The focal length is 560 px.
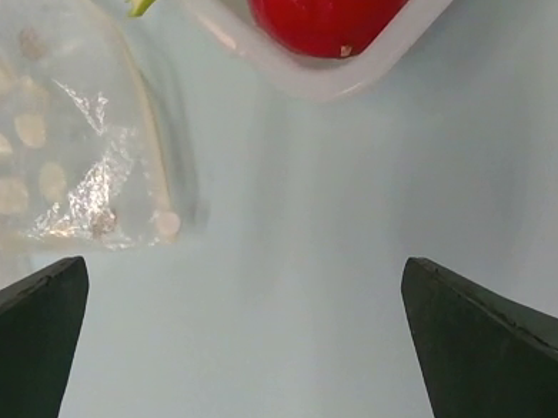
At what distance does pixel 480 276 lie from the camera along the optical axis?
31.5cm

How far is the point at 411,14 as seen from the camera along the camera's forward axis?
0.227m

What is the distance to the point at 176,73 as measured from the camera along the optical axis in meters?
0.406

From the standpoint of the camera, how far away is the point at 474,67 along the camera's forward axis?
31.8 centimetres

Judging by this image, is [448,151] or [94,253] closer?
[448,151]

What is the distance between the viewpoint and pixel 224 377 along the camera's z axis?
38.2cm

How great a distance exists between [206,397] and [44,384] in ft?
0.934

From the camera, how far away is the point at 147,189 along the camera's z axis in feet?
1.358

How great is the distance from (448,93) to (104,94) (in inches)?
10.39

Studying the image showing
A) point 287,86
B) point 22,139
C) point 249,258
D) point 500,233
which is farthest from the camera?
point 22,139

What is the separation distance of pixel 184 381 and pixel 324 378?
0.348 feet

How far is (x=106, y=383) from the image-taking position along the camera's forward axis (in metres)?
0.426

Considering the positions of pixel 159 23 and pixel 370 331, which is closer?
pixel 370 331

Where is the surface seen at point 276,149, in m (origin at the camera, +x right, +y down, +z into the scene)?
(-0.003, -0.039, 0.370)

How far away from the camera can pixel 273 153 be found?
371 millimetres

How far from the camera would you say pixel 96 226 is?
0.434m

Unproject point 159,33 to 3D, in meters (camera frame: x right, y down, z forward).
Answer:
(-0.092, -0.134, 0.414)

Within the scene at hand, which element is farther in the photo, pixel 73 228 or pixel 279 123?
pixel 73 228

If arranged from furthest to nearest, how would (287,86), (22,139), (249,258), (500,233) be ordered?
(22,139) > (249,258) > (500,233) > (287,86)

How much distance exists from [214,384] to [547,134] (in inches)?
10.25

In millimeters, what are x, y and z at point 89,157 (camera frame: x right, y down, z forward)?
(-154, -41, 439)

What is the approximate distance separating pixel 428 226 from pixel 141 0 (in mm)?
201

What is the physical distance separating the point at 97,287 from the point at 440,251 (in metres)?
0.260
